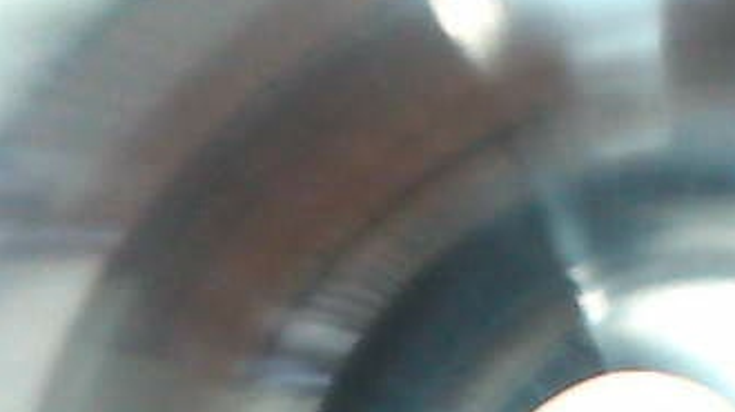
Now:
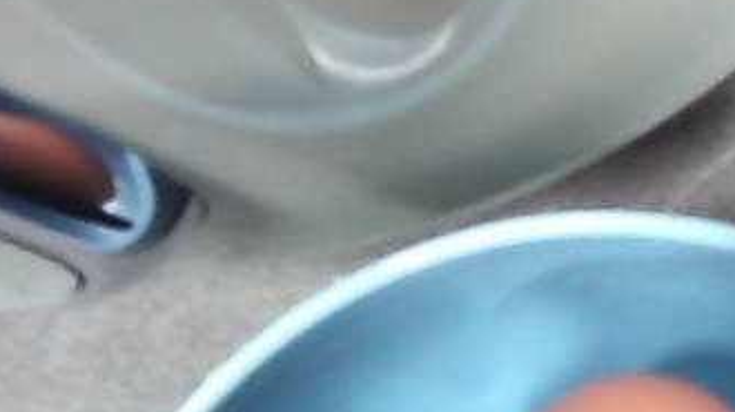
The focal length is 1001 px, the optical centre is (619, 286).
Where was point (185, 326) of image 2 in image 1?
out of view
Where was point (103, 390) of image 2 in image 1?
out of view
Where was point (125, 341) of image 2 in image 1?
out of view
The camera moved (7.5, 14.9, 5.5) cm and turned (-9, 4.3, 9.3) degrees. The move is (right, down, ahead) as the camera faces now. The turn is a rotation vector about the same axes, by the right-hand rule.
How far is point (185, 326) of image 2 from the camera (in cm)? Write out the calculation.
Match in image 1: out of view, so can't triangulate
Depth ≈ 17.0 cm
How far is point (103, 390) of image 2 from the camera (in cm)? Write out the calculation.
Match in image 1: out of view, so can't triangulate
Depth ≈ 16.9 cm
